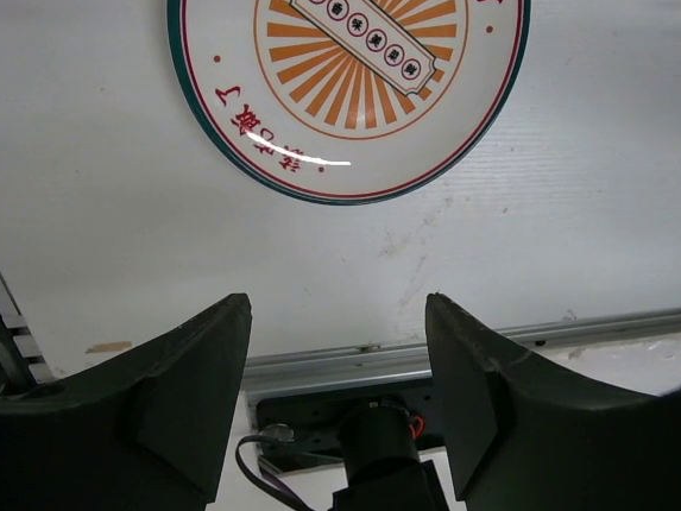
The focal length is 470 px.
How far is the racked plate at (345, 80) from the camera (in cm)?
25.6
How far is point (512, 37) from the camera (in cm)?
25.4
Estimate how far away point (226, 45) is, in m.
0.232
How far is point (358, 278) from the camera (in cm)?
33.5
